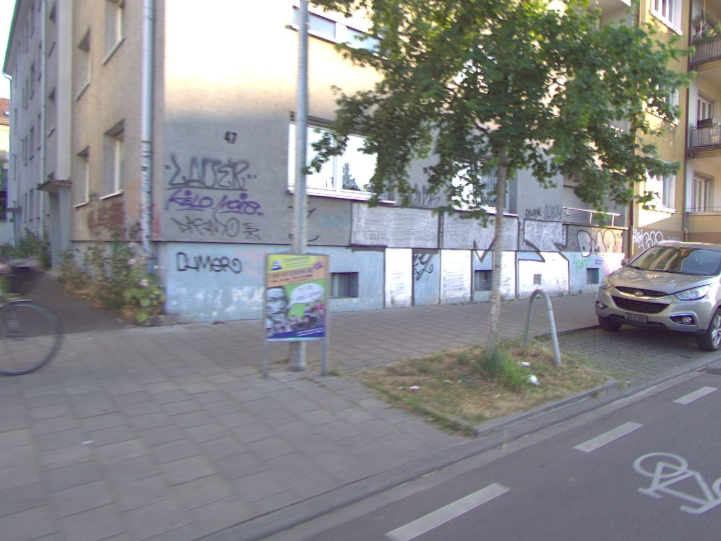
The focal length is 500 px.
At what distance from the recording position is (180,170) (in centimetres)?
751

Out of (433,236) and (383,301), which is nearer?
(383,301)

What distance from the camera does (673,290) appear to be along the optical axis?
7.53m

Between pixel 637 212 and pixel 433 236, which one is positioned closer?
pixel 433 236

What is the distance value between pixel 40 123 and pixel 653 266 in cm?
2048

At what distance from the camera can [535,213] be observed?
13139 millimetres

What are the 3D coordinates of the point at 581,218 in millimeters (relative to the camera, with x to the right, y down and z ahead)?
(7664, -1745, 17113)

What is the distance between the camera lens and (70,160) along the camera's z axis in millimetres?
14211

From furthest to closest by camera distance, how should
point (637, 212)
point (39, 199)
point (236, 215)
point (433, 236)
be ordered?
point (39, 199), point (637, 212), point (433, 236), point (236, 215)

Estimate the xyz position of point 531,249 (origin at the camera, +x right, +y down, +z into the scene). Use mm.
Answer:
(4565, -536, 13210)

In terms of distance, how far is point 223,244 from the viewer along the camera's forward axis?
8052 mm

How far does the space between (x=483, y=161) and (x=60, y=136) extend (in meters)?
15.7

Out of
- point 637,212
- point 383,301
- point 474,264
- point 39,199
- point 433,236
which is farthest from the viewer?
point 39,199

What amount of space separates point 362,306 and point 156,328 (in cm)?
392

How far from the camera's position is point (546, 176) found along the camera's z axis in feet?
21.0

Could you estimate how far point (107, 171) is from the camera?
35.5 feet

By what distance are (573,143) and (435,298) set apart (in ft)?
22.0

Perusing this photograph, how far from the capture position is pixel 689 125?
19.5 meters

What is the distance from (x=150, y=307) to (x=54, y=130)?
12.4m

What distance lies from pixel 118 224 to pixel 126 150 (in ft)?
4.53

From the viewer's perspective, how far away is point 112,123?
32.8 feet

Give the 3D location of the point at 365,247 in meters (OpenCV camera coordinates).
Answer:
(0.11, -0.43, 9.77)

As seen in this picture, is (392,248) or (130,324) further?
(392,248)
